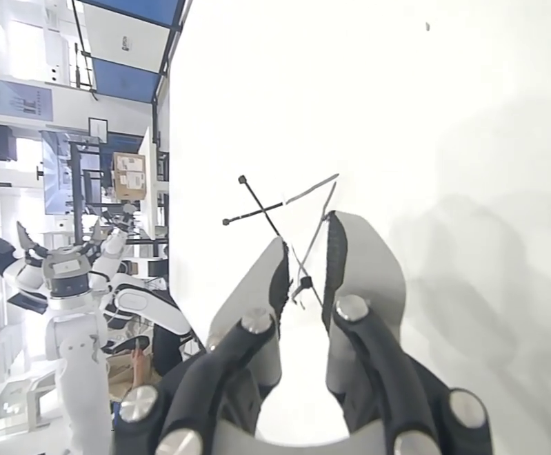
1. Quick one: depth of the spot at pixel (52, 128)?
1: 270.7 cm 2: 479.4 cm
2
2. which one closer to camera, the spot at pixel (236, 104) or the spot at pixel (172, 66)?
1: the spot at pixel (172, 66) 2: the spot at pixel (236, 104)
2
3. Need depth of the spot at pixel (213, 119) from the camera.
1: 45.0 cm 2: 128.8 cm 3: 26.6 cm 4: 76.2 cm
1
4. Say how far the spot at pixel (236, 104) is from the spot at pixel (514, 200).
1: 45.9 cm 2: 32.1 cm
2
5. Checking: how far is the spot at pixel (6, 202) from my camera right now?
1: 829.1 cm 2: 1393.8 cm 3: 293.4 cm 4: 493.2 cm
4
